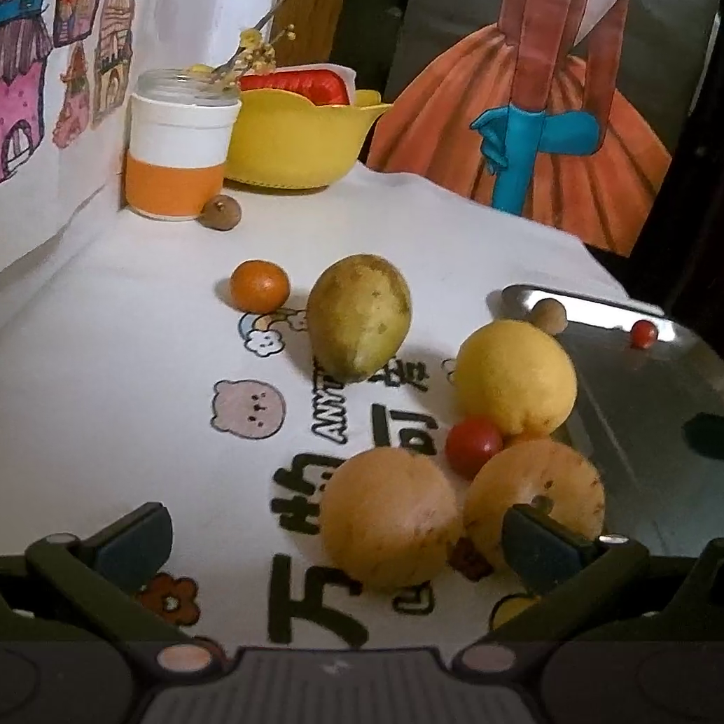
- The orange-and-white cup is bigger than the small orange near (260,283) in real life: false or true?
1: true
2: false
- 1
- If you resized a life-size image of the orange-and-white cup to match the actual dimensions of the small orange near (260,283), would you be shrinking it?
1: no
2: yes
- 2
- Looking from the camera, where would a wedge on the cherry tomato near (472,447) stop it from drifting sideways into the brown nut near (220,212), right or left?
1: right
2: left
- 2
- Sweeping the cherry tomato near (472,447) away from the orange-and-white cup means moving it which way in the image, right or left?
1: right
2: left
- 1
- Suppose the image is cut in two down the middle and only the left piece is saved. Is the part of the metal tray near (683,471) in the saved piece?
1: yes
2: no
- 2
